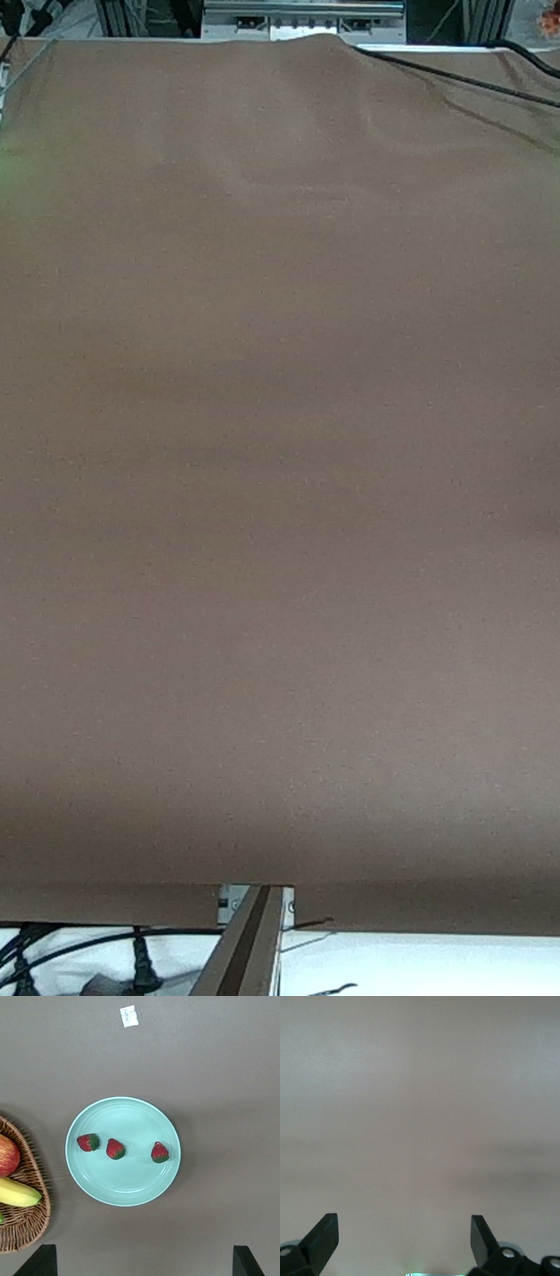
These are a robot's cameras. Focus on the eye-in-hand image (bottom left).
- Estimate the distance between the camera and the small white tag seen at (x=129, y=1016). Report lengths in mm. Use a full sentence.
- The small white tag seen at (x=129, y=1016) is at a depth of 477 mm.
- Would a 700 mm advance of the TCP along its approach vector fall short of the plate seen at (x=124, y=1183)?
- no
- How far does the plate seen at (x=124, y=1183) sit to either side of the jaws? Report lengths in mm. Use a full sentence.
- The arm's lateral step to align the jaws with the plate seen at (x=124, y=1183) is 63 mm to the left.
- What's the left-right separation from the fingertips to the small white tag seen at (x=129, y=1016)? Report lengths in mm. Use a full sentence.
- To line the gripper up with the small white tag seen at (x=129, y=1016), it needs to move 47 mm to the left.
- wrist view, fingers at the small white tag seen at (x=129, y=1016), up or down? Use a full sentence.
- Aiming the end effector at the small white tag seen at (x=129, y=1016) requires, in the camera image, a move up.
